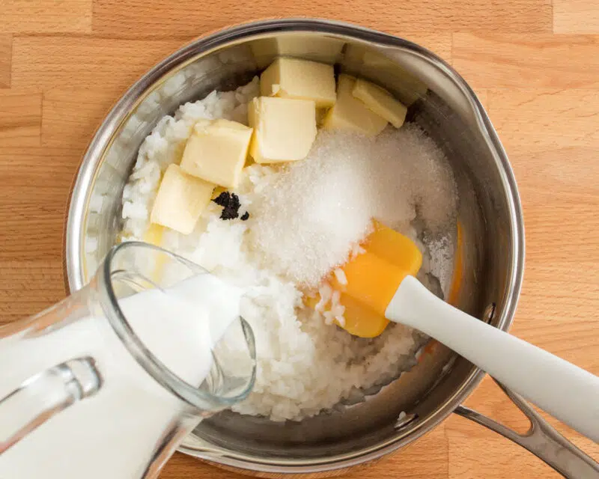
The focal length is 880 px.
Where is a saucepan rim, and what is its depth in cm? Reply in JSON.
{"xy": [341, 33], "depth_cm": 36.3}
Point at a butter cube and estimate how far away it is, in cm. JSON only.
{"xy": [299, 81], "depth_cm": 39.4}
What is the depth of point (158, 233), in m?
0.396
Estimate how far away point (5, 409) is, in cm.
28.6
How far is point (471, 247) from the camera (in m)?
0.413
